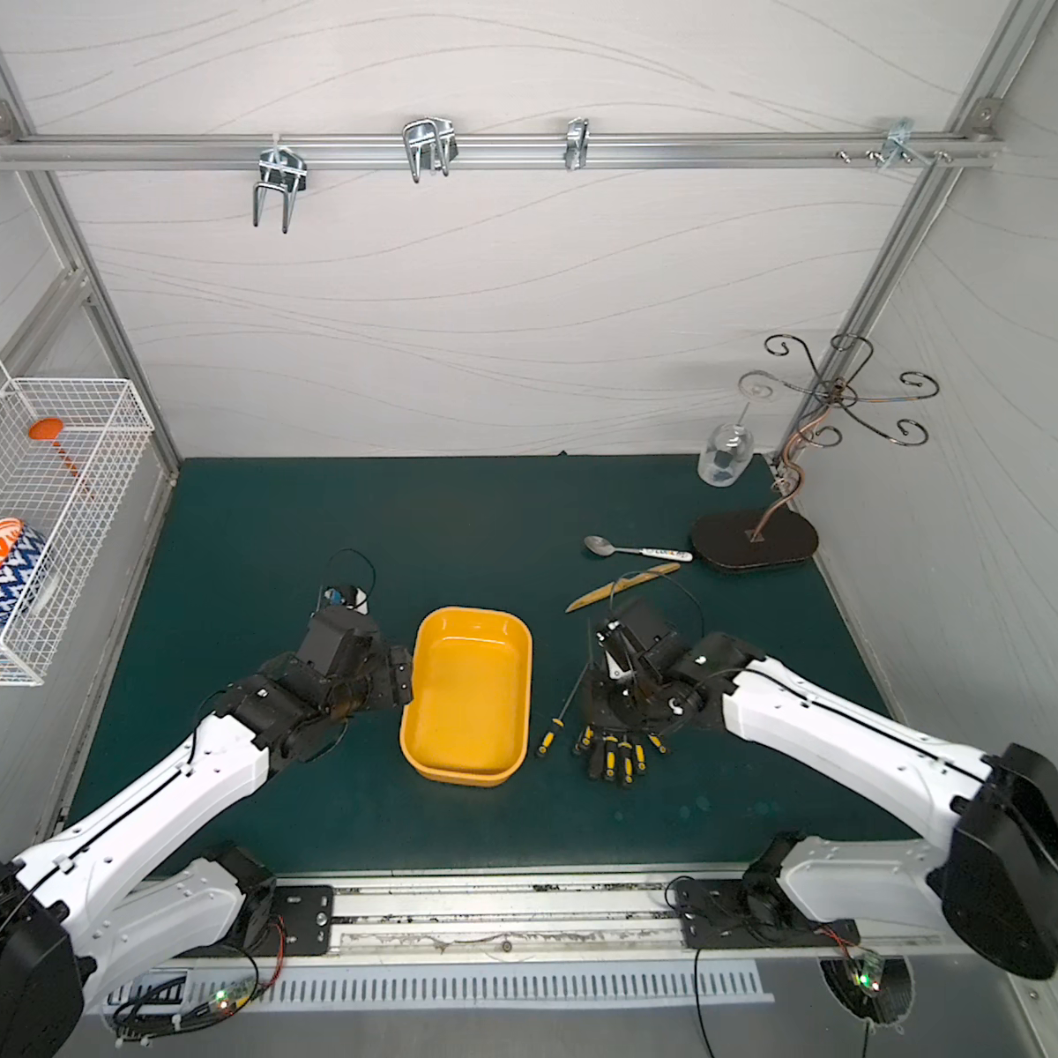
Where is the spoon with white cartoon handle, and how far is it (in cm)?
(592, 543), 109.5 cm
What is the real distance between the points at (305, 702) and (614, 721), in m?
0.358
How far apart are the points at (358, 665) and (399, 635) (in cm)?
28.2
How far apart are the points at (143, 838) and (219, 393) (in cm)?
85.2
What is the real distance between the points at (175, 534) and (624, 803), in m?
0.831
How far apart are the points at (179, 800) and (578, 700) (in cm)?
58.5
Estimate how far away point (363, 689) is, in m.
0.707
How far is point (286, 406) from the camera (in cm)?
119.6
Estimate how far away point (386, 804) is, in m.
0.845
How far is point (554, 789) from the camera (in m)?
0.849
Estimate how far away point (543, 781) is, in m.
0.853
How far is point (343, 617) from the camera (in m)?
0.646
